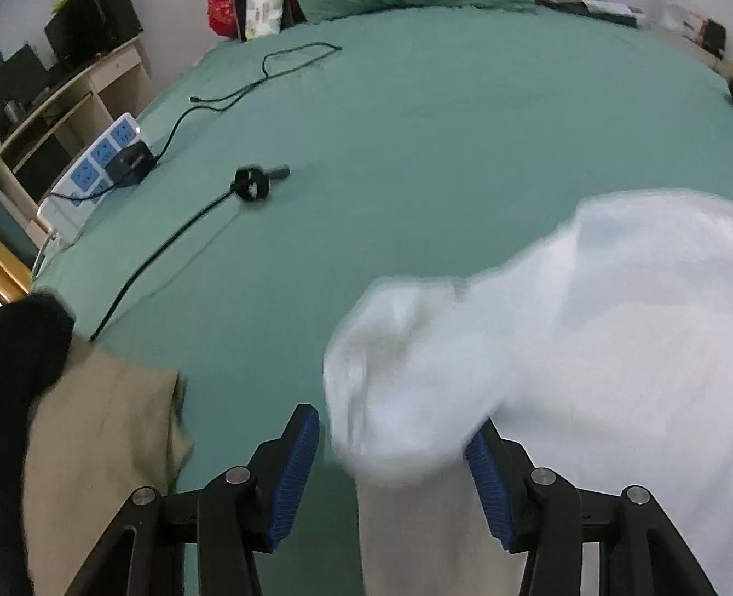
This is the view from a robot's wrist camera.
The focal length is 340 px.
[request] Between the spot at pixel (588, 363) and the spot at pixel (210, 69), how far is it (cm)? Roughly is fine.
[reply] 88
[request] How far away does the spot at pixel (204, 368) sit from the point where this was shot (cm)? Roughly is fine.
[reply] 16
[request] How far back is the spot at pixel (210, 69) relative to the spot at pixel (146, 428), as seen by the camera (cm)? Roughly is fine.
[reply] 48
